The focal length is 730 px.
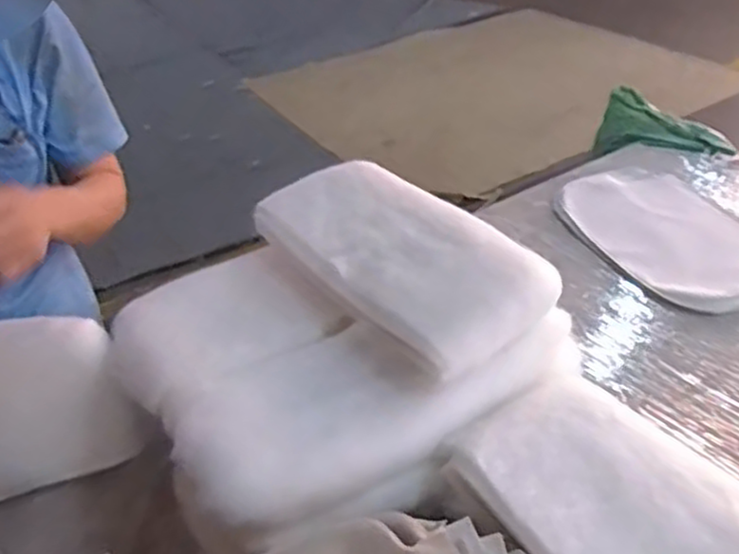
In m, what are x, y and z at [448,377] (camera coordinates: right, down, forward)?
(0.088, 0.110, 0.802)

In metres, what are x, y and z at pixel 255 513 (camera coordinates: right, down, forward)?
(-0.109, 0.231, 0.728)

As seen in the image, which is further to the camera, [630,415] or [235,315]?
[235,315]

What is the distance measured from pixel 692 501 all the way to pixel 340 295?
47.6cm

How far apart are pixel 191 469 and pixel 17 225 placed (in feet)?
0.988

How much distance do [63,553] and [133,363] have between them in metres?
0.231

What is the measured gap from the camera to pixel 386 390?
0.818m

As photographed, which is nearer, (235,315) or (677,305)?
(235,315)

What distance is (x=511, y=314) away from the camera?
818mm

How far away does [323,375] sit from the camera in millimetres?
868

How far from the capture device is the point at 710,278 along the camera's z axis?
1138 millimetres

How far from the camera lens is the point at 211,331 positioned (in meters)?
0.955

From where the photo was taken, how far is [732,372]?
0.976m

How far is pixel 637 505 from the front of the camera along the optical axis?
70.7 cm

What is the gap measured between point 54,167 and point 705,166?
3.934ft

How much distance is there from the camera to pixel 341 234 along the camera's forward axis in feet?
3.307

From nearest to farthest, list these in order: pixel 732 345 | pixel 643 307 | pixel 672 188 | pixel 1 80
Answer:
pixel 1 80 < pixel 732 345 < pixel 643 307 < pixel 672 188

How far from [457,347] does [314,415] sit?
0.569 feet

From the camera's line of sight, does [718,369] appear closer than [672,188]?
Yes

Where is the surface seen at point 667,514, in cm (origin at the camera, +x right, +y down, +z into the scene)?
(28.8, 22.9, 69.3)

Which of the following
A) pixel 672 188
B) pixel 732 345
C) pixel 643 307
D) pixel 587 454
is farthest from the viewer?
pixel 672 188

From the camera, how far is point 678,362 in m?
1.006

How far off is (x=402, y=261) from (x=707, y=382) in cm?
44.7
